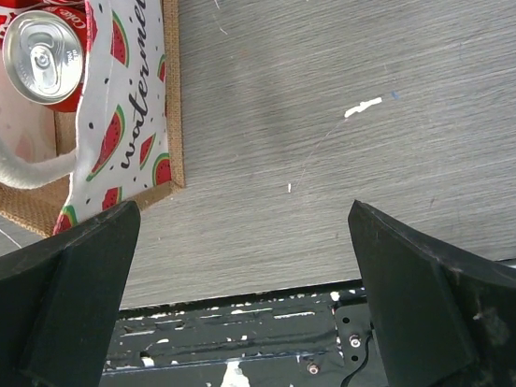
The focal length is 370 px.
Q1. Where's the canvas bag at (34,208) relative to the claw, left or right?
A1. left

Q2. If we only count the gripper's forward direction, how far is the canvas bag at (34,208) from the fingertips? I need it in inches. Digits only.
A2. 1.3

